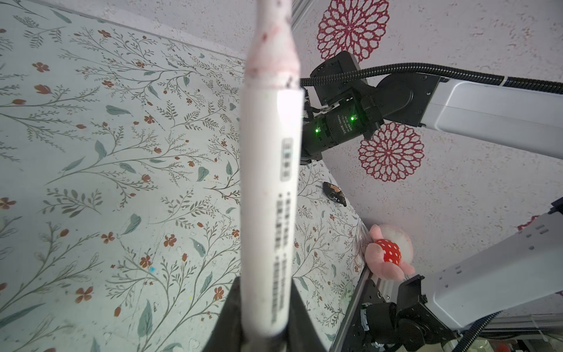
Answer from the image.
So how far away from us is the spot at pixel (181,28) in this picture, in meters?

0.534

How far from the spot at pixel (190,100) is the spot at pixel (181,28), in meters?

0.251

How far does the camera sit from the spot at pixel (381,316), in meters?

0.384

Order the spot at pixel (188,170) and the spot at pixel (379,17) by distance to the camera: which is closest?

spot at pixel (188,170)

Which is closer to where the photo was taken from, the spot at pixel (343,15) or the spot at pixel (51,199)?

spot at pixel (51,199)

How much distance separates the camera from the spot at pixel (190,100), in meters?

0.428

